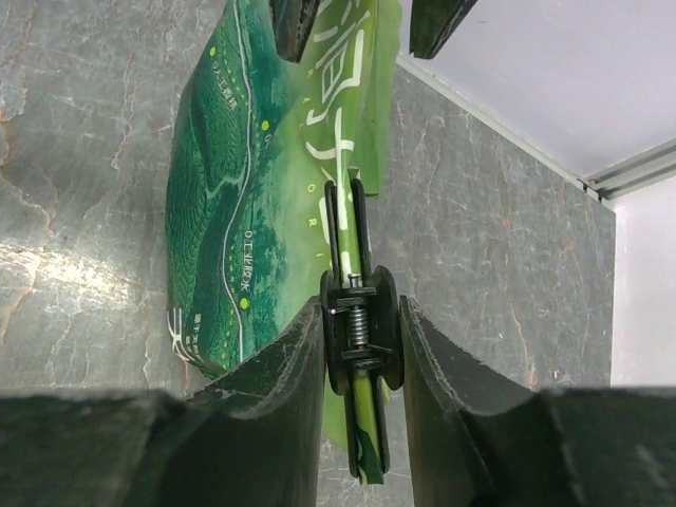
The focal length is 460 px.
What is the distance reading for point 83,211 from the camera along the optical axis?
30.1cm

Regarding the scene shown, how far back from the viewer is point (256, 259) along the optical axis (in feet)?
0.66

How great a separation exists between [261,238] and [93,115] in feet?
0.65

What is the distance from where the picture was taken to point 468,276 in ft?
1.40

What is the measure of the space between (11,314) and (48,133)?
11.7cm

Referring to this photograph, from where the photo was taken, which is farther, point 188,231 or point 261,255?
point 188,231

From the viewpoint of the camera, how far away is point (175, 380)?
298 millimetres

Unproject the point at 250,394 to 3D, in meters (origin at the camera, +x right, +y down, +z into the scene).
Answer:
(-0.014, 0.023, 0.077)

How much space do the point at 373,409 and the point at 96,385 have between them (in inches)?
8.17

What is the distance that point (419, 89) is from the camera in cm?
46.2

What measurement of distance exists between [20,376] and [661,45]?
590mm

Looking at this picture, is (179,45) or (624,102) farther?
(624,102)

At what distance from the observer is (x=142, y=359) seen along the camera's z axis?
0.963 feet

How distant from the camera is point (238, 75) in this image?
23.2 centimetres

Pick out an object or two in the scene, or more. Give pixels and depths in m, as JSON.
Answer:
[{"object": "black spring clip", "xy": [359, 333], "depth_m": 0.144}]

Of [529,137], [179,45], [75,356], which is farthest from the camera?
[529,137]

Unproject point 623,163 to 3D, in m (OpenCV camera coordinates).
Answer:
(0.375, -0.118, 0.568)

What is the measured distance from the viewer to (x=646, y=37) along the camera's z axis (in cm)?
42.3
